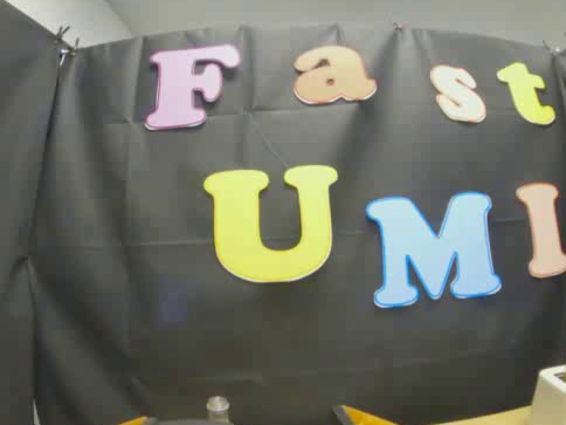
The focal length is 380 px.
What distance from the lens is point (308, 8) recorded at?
2.570 metres

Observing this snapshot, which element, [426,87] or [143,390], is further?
[426,87]

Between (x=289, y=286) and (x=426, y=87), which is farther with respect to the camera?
(x=426, y=87)

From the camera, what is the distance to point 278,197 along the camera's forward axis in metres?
1.003

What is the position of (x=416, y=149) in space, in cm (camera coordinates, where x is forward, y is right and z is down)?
(104.1, 39.7, -21.2)

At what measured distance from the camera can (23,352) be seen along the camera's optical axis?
0.822 m

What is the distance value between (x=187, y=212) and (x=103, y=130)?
45.6 cm

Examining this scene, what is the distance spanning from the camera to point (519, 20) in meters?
2.156

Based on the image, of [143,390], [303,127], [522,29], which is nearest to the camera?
[143,390]

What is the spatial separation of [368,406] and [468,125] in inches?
38.77

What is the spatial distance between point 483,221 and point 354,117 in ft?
1.679

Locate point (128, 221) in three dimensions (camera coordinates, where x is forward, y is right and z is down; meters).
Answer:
(0.995, -0.439, 0.027)

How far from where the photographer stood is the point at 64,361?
86.4cm

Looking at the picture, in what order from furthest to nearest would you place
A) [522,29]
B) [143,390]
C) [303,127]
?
1. [522,29]
2. [303,127]
3. [143,390]

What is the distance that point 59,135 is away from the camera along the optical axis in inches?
42.37

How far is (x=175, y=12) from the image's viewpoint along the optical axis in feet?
8.655

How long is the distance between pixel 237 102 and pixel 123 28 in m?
2.464

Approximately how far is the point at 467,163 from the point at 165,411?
3.890ft

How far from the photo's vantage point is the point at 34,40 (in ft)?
3.444

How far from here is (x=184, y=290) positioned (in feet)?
3.065

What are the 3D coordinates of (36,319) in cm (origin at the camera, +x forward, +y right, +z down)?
(89.0, -72.4, 35.5)

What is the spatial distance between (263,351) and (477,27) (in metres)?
3.090
